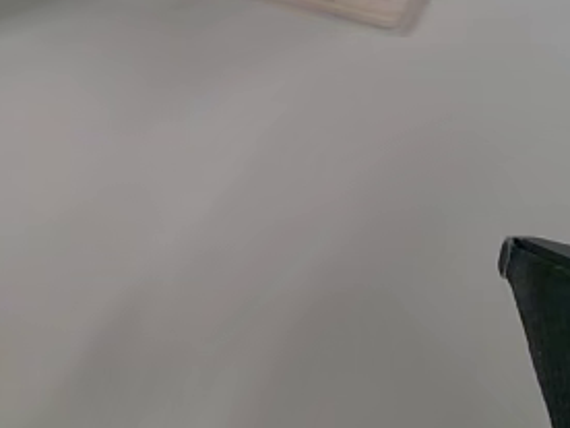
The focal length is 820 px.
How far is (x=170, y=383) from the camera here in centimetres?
21.3

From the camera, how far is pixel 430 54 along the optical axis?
0.38m

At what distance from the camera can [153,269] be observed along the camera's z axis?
247 millimetres

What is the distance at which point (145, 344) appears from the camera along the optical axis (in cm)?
22.3

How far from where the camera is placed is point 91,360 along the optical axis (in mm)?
216

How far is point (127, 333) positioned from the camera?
22.5 centimetres

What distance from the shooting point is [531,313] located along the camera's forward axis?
0.334 ft
